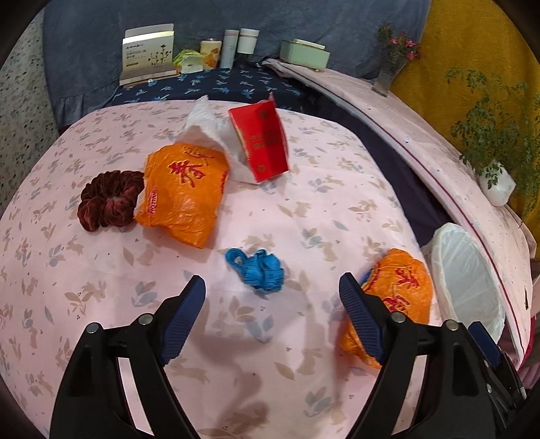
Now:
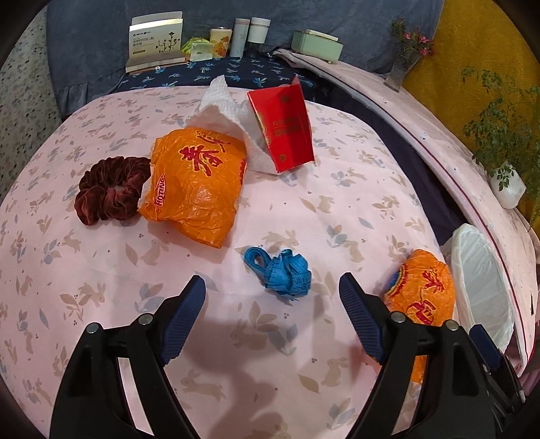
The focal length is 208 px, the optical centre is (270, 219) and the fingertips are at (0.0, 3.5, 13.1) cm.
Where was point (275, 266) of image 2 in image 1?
[250, 263]
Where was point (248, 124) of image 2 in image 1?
[229, 139]
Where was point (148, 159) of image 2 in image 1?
[142, 173]
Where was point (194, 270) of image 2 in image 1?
[183, 269]
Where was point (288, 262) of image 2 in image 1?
[261, 260]
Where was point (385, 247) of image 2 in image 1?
[360, 247]
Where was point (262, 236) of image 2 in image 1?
[241, 239]
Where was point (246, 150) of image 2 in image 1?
[227, 163]
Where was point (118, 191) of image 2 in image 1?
[117, 202]
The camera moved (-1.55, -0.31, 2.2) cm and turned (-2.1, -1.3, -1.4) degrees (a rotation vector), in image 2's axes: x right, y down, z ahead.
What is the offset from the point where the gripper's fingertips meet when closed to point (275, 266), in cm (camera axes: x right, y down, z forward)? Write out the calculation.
Same point in image 1: (250, 263)
Lens distortion: small
With the camera's turn undone = (250, 263) rotated by (2.1, 1.3, 1.4) degrees = (254, 255)
Disparity in x = 254 - 275 = -21 px
Pixels from centre = 254 - 270 = -16 px
Depth = (focal length * move right - pixels from centre * move ahead) / disparity = (208 * (-1.55) - (-16) * 2.2) / (-21) = (-322.4 - (-35.2)) / (-21) = -287.2 / (-21) = 13.7 cm
Right of the camera = (x - centre x) * depth / focal length = (275 - 270) * 13.7 / 208 = 0.3 cm
Down from the camera = (y - centre y) * depth / focal length = (266 - 219) * 13.7 / 208 = 3.1 cm
Offset = (right, down, depth) - fingertips = (0.3, 3.1, 13.7) - (0.0, 3.5, 13.1) = (0.3, -0.4, 0.6) cm
If I closed now, would that point be between the fingertips? maybe
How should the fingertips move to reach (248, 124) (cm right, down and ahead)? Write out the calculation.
Same point in image 1: (229, 139)
Lens distortion: small
With the camera's turn undone = (229, 139) rotated by (2.1, 1.3, 1.4) degrees = (235, 130)
Disparity in x = 235 - 248 = -13 px
Pixels from centre = 235 - 270 = -35 px
Depth = (focal length * move right - pixels from centre * move ahead) / disparity = (208 * (-1.55) - (-35) * 2.2) / (-13) = (-322.4 - (-77)) / (-13) = -245.4 / (-13) = 18.9 cm
Right of the camera ~ -2.2 cm
Down from the camera ~ -9.3 cm
Offset = (right, down, depth) - fingertips = (-2.2, -9.3, 18.9) - (0.0, 3.5, 13.1) = (-2.2, -12.8, 5.8) cm
If I closed now, would that point be between the fingertips? no
